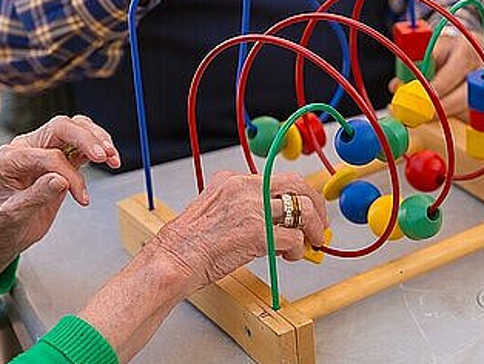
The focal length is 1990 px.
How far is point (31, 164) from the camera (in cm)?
132.3
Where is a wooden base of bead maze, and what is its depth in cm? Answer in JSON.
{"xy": [298, 315], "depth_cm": 129.4}
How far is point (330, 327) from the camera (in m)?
1.34
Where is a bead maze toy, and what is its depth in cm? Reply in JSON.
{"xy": [376, 150], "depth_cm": 133.1}
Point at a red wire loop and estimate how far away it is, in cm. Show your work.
Position in the image: (241, 125)
Endpoints: (204, 57), (398, 208)
Span in the image = √((398 − 204)² + (208 − 57)²) = 246 px
Actual span ≈ 16.0 cm
Depth = focal length × actual span ÷ span in the image = 1990 × 16.0 ÷ 246 = 129.4 cm
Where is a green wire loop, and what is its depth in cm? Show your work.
Position in the image: (268, 185)
Endpoints: (272, 307), (305, 105)
Span in the image = √((305 − 272)² + (307 − 105)²) = 205 px
Actual span ≈ 13.1 cm
Depth = focal length × actual span ÷ span in the image = 1990 × 13.1 ÷ 205 = 127.2 cm
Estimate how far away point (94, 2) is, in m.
1.58
